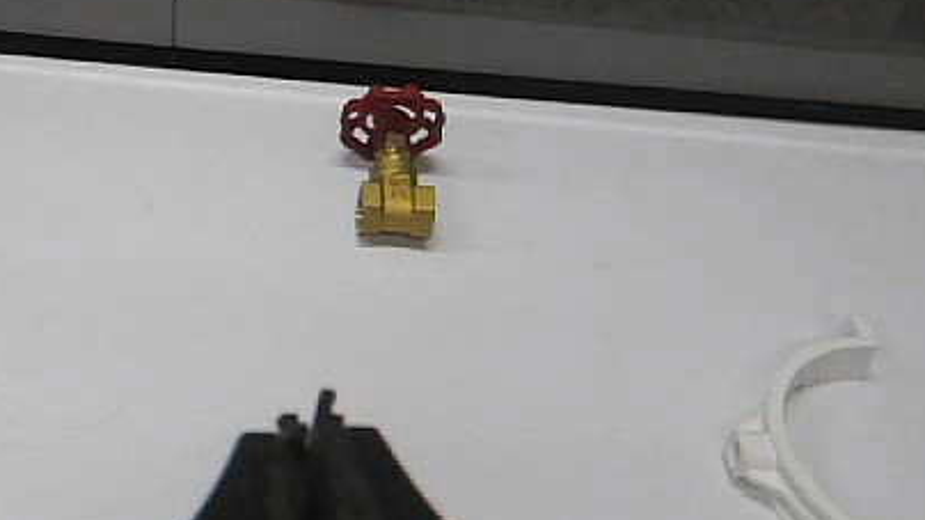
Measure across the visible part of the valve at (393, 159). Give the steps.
Actual size ≈ 7.1 cm
Opposite edges: (393, 88), (393, 232)
Size in pixels = 232 − 88 = 144 px
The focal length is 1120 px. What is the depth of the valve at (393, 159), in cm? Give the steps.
Depth = focal length × actual size / size in pixels = 1120 × 7.1 / 144 = 55.2 cm
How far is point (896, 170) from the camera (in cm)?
60.7
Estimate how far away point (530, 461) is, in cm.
43.3
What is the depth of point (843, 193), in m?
0.586
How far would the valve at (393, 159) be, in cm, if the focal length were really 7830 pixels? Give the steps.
Depth = focal length × actual size / size in pixels = 7830 × 7.1 / 144 = 386.1 cm
